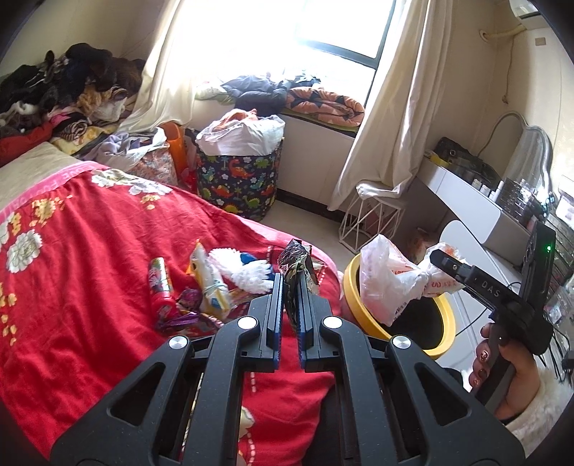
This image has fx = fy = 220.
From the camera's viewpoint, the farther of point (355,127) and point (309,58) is point (309,58).
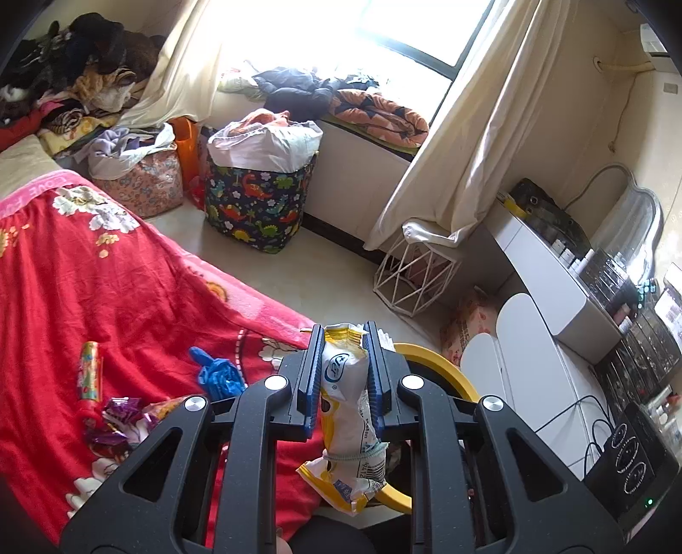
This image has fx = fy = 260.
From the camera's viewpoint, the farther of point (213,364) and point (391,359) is point (213,364).
